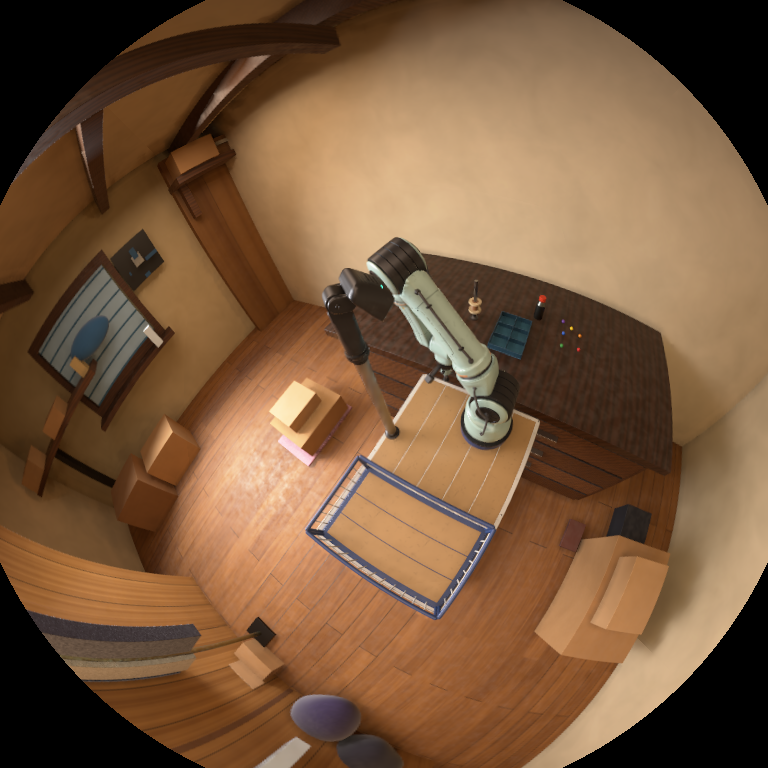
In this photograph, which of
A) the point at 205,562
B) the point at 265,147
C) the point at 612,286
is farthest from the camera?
the point at 205,562

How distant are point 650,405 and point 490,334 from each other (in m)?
0.876

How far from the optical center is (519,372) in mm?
952

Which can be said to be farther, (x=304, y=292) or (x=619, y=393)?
(x=304, y=292)

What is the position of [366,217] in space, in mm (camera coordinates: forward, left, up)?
(1598, 129, 1223)

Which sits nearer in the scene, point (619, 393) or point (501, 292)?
point (619, 393)

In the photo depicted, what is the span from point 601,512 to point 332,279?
3.141m

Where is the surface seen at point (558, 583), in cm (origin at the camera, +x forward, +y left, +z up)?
(100.9, -112.8, -129.0)

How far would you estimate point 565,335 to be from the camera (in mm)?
1001

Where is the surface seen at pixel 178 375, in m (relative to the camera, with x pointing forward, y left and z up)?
(2.378, 2.476, 0.102)

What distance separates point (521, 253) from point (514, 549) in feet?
5.962

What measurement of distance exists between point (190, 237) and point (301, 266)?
1.380 metres

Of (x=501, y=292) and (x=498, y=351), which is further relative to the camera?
(x=501, y=292)

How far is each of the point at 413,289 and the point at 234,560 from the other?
2.309 m

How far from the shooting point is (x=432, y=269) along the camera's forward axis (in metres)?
1.475

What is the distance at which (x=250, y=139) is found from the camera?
126.4cm

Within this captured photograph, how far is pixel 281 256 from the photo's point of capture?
257.7 centimetres

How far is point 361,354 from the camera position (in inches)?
19.79

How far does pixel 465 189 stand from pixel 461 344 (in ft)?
3.831

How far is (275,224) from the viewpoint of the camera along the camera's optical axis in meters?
2.142

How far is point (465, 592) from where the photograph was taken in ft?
3.799

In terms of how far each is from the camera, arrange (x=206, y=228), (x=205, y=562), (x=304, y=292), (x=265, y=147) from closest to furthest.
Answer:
(x=265, y=147) < (x=205, y=562) < (x=206, y=228) < (x=304, y=292)

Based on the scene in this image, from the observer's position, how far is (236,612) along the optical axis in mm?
1209
